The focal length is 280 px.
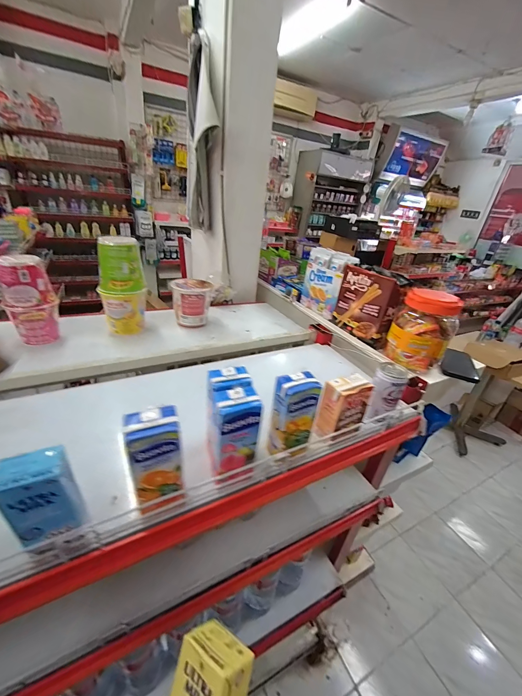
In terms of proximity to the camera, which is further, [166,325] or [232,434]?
[166,325]

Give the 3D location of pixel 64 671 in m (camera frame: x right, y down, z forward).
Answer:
(-0.272, 0.449, 0.396)

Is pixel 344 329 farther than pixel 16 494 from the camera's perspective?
Yes

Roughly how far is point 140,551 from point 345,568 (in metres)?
1.296

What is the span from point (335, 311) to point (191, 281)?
1.432ft

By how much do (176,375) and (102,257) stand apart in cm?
30.1

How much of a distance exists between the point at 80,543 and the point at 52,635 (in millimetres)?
300

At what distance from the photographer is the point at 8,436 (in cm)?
45.5

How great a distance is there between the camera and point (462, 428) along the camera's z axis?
7.470 feet

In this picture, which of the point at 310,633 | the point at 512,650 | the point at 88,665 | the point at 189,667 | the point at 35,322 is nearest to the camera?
the point at 189,667

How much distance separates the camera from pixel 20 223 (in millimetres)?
1471

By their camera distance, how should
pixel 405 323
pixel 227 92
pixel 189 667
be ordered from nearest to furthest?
pixel 189 667 → pixel 405 323 → pixel 227 92

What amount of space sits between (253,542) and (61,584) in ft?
1.481

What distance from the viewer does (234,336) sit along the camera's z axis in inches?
30.37

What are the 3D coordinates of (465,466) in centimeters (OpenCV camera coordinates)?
(148.0, 85.9, 206.3)

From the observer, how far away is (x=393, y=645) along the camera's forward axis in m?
1.131

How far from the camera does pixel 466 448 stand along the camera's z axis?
217.9 cm

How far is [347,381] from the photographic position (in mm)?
430

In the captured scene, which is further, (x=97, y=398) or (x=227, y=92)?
(x=227, y=92)

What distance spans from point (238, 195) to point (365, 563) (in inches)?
64.32

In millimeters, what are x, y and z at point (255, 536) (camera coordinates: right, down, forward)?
(-13, 436, 660)

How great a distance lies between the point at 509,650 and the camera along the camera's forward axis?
1.181m

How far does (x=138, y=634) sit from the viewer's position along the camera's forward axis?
0.431 meters
